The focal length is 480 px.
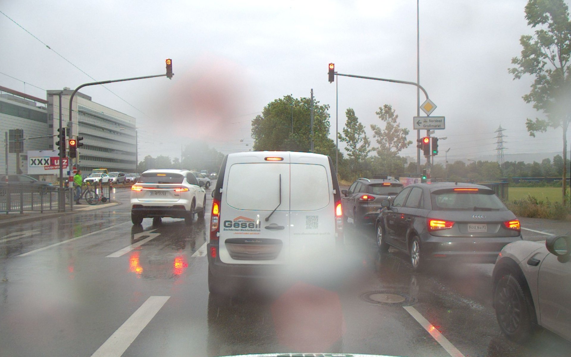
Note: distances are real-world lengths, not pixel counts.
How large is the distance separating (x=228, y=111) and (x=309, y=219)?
1559 mm

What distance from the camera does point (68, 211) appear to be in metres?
19.4

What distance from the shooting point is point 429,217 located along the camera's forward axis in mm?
7453

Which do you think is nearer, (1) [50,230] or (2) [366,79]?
(1) [50,230]

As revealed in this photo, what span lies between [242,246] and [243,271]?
0.29 meters

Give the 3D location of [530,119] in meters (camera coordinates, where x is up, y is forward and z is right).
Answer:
(2.01, 18.04, 9.04)

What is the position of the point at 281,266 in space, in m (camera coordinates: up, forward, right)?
(-1.02, 5.71, -0.10)

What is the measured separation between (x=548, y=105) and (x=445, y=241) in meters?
12.3

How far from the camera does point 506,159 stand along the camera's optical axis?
22.2 metres

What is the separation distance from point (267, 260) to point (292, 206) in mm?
678

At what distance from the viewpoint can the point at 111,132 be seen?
542 inches

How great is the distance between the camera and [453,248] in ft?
23.7

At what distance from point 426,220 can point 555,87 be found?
12.3 m

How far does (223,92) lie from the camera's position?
18.5 feet

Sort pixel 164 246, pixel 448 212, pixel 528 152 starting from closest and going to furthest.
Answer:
pixel 448 212 → pixel 164 246 → pixel 528 152

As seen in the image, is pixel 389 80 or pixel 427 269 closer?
pixel 427 269

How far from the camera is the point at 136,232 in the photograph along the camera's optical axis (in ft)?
46.4

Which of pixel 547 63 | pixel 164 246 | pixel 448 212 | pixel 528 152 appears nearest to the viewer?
pixel 448 212

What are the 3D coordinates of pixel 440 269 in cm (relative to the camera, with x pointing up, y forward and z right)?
(-136, 734, 230)

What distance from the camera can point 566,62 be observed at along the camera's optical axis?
1709cm

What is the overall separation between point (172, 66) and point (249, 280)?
61.3ft

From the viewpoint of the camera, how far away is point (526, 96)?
18.5 meters

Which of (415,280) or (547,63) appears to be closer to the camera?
(415,280)
